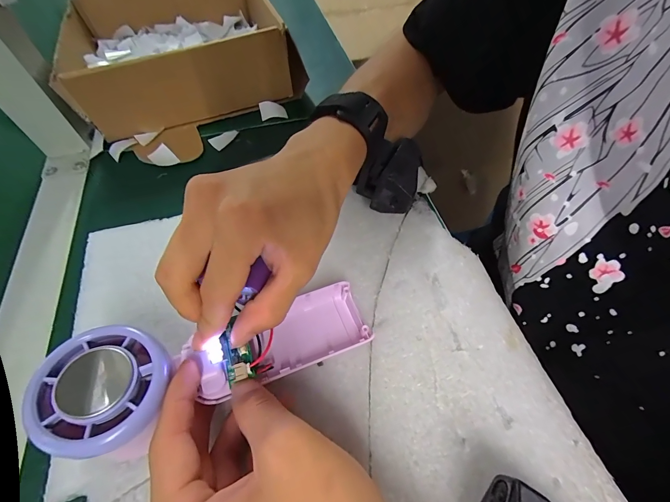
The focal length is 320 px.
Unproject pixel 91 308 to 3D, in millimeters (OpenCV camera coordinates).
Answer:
(-167, 40, 223)

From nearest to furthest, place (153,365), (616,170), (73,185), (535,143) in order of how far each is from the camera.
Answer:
1. (153,365)
2. (616,170)
3. (535,143)
4. (73,185)

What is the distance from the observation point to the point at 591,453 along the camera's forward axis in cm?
17.2

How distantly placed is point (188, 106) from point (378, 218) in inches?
8.89

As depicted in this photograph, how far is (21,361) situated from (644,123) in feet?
1.313

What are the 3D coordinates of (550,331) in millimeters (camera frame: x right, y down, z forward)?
(155, 58, 234)

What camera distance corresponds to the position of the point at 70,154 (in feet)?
1.054

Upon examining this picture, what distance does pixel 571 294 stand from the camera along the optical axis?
8.62 inches

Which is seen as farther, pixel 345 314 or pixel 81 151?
pixel 81 151

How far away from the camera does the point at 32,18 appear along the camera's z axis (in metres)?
0.896

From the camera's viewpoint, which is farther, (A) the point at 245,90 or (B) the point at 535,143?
(A) the point at 245,90

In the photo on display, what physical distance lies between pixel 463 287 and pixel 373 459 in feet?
0.396

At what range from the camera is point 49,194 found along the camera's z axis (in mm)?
295

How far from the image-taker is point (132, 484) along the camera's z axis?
0.168 meters

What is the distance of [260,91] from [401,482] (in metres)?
0.358

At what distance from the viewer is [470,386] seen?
18.9cm

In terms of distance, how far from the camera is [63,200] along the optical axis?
0.951ft

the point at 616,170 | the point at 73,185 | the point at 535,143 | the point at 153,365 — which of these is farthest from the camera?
the point at 73,185

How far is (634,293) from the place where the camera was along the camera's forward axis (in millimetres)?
193

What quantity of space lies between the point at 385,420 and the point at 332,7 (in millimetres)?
779

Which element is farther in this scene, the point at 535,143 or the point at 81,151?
the point at 81,151

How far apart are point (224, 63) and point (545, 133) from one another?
0.276 metres

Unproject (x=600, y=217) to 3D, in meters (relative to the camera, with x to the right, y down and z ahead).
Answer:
(0.163, -0.021, 0.199)
